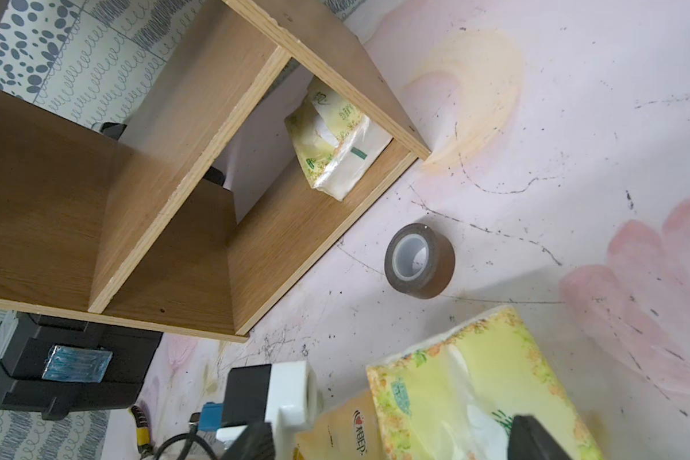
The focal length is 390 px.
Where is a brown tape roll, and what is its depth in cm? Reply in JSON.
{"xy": [420, 251], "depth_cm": 32.1}
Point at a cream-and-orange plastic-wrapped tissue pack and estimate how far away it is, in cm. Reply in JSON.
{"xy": [451, 390], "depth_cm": 20.7}
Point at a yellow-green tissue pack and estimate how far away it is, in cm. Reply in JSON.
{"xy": [340, 142], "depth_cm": 37.3}
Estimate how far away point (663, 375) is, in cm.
21.2
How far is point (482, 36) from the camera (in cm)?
38.7
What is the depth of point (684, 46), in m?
0.261
